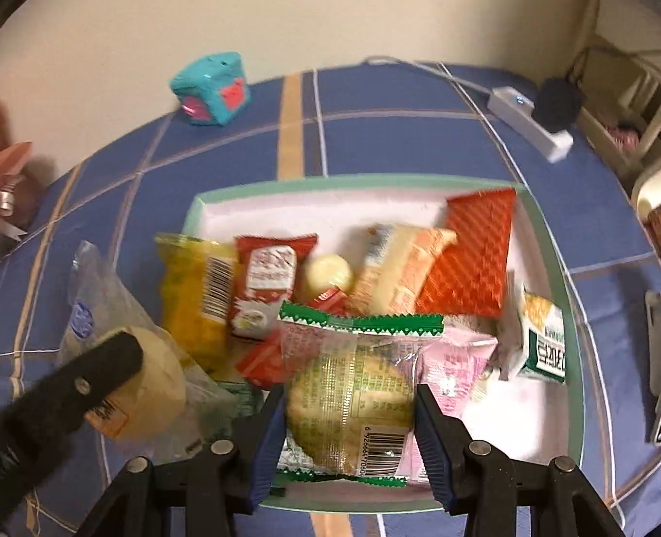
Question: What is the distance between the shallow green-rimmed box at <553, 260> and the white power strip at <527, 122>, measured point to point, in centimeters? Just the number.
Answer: 20.4

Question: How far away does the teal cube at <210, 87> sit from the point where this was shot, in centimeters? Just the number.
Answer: 29.7

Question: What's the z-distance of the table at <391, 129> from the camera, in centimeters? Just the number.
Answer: 30.0

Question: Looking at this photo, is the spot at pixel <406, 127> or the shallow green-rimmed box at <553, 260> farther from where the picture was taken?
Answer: spot at pixel <406, 127>

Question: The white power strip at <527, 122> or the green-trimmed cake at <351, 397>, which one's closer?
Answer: green-trimmed cake

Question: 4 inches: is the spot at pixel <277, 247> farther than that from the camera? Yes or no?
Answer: Yes

